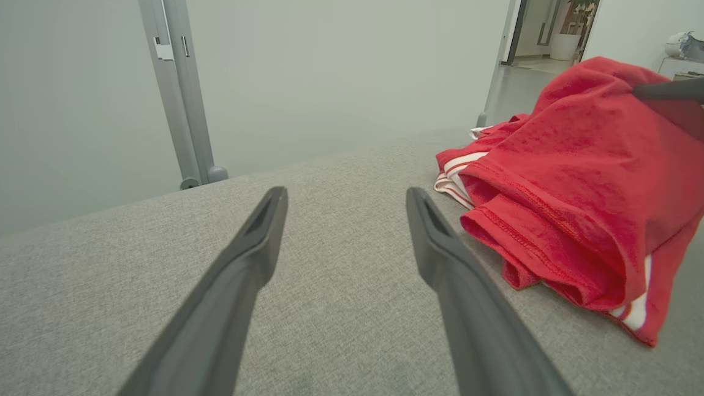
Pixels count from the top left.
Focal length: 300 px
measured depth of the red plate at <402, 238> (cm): Red plate not found
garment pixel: <576, 184>
